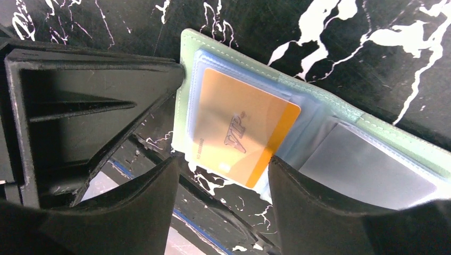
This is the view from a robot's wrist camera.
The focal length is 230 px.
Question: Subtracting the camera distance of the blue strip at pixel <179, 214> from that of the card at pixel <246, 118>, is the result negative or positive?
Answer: Negative.

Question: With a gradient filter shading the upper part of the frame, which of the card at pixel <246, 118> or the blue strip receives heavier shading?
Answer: The card.

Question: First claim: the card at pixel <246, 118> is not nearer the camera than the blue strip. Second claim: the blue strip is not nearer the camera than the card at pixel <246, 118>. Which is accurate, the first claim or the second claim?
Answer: The second claim.

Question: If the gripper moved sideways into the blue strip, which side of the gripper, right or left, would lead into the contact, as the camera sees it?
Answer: Left.

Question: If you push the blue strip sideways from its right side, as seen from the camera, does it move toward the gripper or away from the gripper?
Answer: Away from the gripper.

